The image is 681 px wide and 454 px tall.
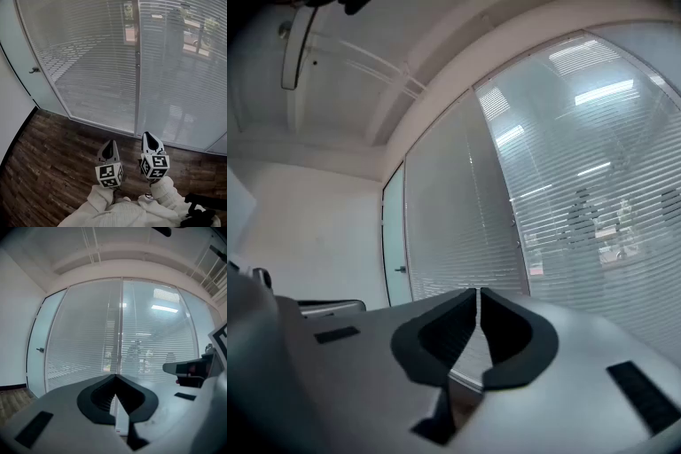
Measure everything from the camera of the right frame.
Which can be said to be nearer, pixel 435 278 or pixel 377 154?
pixel 435 278

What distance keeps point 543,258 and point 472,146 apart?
0.81 meters

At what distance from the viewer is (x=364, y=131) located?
201.7 cm

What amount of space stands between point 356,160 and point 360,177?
0.35 m

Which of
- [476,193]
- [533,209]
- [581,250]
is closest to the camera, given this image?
[581,250]

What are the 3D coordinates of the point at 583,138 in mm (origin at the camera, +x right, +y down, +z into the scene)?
(552, -397, 358)

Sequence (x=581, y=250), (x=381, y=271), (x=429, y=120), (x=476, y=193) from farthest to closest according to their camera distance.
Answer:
(x=381, y=271) > (x=429, y=120) > (x=476, y=193) > (x=581, y=250)

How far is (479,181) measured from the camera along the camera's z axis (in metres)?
0.78

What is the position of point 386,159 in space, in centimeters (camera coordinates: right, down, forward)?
(-130.7, -125.6, 229.0)

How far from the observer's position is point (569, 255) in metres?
0.42

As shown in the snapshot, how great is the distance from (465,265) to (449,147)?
911mm

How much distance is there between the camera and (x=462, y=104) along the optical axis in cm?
91.7

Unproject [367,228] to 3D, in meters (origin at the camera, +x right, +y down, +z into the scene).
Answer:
(-1.408, 0.024, 2.045)

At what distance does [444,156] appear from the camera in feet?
3.40

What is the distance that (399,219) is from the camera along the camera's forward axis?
1656 millimetres

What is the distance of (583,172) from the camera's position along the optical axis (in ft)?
1.24

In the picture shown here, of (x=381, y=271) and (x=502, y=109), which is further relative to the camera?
(x=381, y=271)

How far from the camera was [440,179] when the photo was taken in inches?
41.32

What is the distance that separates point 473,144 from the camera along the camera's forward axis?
81.7 centimetres

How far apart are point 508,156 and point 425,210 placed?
0.81m

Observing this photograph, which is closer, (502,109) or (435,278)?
(502,109)

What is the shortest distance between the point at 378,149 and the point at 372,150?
14.7 cm

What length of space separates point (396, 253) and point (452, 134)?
58.49 inches
